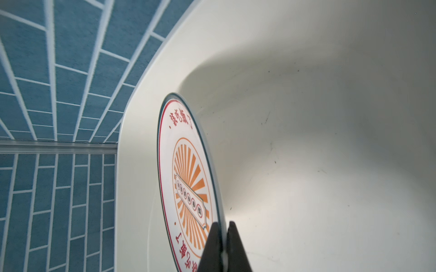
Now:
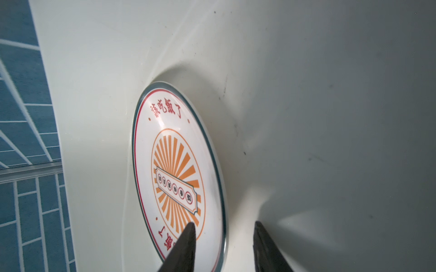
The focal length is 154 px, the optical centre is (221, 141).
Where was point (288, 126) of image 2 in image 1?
[307, 149]
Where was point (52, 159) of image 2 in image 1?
[76, 140]
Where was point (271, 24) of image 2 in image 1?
[305, 92]
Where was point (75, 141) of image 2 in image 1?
[134, 131]
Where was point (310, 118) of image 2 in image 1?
[321, 147]
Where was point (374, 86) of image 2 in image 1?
[354, 138]
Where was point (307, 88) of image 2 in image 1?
[321, 131]
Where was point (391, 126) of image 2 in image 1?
[359, 158]
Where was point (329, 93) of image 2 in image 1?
[333, 136]
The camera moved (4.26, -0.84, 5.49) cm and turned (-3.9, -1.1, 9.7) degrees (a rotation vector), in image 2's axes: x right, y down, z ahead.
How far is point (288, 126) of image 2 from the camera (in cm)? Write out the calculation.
In image 1: (307, 149)
Lens distortion: small
Corrected for the turn = (307, 149) rotated by (3.9, 1.1, -9.7) degrees = (310, 124)
Parallax in x = 310 - 288 = 22 px
Pixels from centre = 310 - 221 = 89 px
Depth = (focal length * move right - pixels from centre * move ahead) / parallax = (154 * 4.26 - 89 * 5.49) / 22 = (656.04 - 488.61) / 22 = 167.43 / 22 = 7.6 cm
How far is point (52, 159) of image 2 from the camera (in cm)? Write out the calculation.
In image 1: (76, 140)
Lens distortion: small
Corrected for the turn = (76, 140) rotated by (3.9, 1.1, -9.7) degrees = (83, 153)
Parallax in x = 83 - 52 = 31 px
Pixels from centre = 83 - 221 = -138 px
Depth = (focal length * move right - pixels from centre * move ahead) / parallax = (154 * 4.26 - (-138) * 5.49) / 31 = (656.04 - (-757.62)) / 31 = 1413.66 / 31 = 45.6 cm
